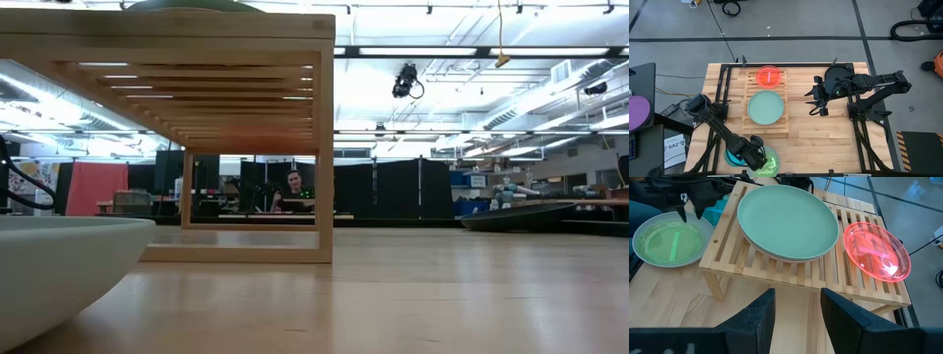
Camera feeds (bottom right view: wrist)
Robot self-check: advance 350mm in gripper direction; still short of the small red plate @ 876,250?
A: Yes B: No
B: No
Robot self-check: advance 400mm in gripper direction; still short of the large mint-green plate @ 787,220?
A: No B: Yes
A: No
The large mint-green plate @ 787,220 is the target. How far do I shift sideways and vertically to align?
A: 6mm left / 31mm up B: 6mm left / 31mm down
A: 6mm left / 31mm up
